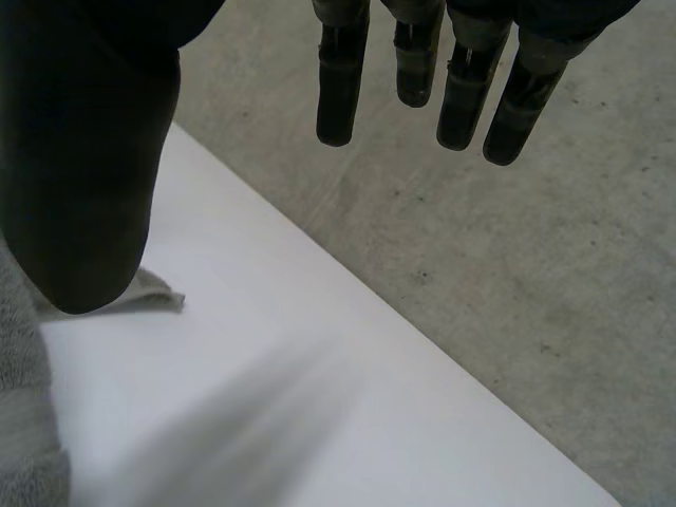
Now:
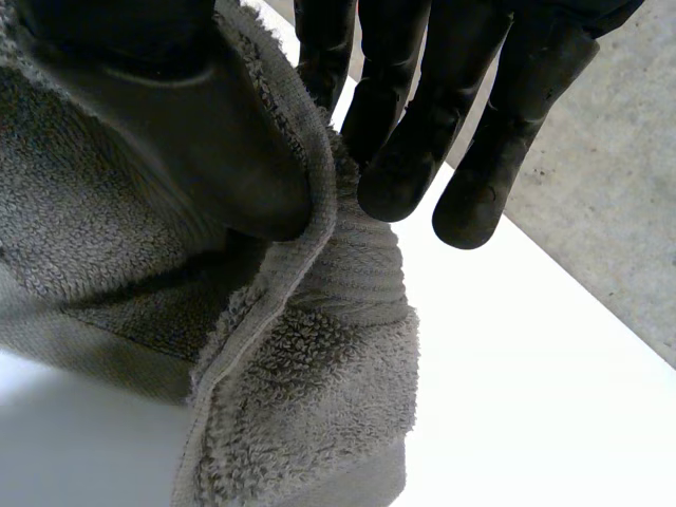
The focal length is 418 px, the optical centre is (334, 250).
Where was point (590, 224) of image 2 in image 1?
[470, 319]
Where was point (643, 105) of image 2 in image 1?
[494, 217]
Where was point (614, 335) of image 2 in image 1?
[498, 423]
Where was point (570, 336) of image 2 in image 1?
[451, 431]
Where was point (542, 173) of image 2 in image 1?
[424, 275]
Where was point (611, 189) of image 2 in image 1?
[481, 288]
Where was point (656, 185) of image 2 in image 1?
[515, 284]
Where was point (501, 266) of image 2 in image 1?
[386, 368]
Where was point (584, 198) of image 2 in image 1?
[461, 295]
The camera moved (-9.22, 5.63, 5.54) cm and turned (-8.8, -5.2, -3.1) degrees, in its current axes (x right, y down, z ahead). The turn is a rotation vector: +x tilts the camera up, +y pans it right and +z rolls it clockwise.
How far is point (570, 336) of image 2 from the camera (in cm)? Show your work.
Match in image 1: (451, 431)
Lens distortion: small
With the camera's turn undone = (451, 431) rotated by (8.8, 5.2, 3.1) degrees = (477, 370)
Disparity in x = 477 − 570 = -93 px
Pixels from centre = 477 − 334 = 143 px
Depth = (focal length × move right − pixels from centre × move ahead) / disparity = (418 × (-9.22) − 143 × 5.54) / (-93) = (-3853.96 − 792.22) / (-93) = -4646.18 / (-93) = 50.0 cm
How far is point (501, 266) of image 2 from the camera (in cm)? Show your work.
Match in image 1: (386, 368)
Lens distortion: small
With the camera's turn undone = (386, 368) rotated by (8.8, 5.2, 3.1) degrees = (418, 306)
Disparity in x = 418 − 501 = -83 px
Pixels from centre = 418 − 334 = 84 px
Depth = (focal length × move right − pixels from centre × move ahead) / disparity = (418 × (-9.22) − 84 × 5.54) / (-83) = (-3853.96 − 465.36) / (-83) = -4319.32 / (-83) = 52.0 cm
